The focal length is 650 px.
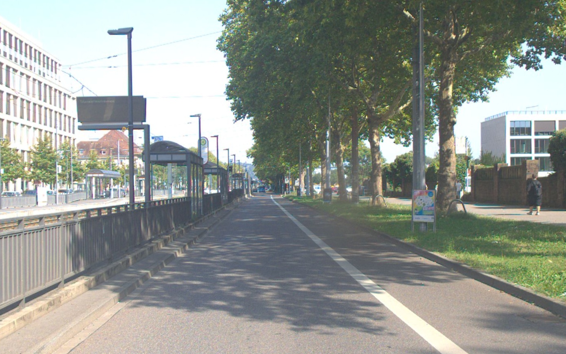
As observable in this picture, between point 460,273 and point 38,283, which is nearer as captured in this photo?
point 38,283

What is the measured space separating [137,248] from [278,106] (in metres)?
42.3

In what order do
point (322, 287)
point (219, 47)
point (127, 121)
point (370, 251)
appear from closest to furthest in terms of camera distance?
point (322, 287) < point (370, 251) < point (127, 121) < point (219, 47)

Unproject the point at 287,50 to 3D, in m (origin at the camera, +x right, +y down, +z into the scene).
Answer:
(0.27, -6.52, 35.37)

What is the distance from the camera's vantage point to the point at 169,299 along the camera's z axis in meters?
9.01

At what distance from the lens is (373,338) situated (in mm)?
6474

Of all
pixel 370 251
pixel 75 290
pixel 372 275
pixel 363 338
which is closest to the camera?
pixel 363 338

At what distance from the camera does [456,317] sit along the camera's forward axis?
25.0ft

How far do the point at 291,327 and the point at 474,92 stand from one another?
38.0 m

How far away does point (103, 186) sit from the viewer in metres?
72.5

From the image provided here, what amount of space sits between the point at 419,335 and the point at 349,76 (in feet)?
128

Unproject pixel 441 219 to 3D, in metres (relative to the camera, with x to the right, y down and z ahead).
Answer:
(5.49, 1.42, 22.75)

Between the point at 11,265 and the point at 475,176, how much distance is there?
4409 centimetres

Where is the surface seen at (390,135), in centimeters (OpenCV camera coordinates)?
(1119, -407, 6816)

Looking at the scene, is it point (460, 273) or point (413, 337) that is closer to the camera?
point (413, 337)

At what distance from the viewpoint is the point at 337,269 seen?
477 inches

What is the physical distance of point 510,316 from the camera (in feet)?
25.0

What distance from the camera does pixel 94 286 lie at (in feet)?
31.3

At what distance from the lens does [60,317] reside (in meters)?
7.27

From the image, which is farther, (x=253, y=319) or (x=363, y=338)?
(x=253, y=319)

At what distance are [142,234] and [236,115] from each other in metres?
23.7

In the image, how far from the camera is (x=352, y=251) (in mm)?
15096

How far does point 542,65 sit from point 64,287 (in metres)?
24.3
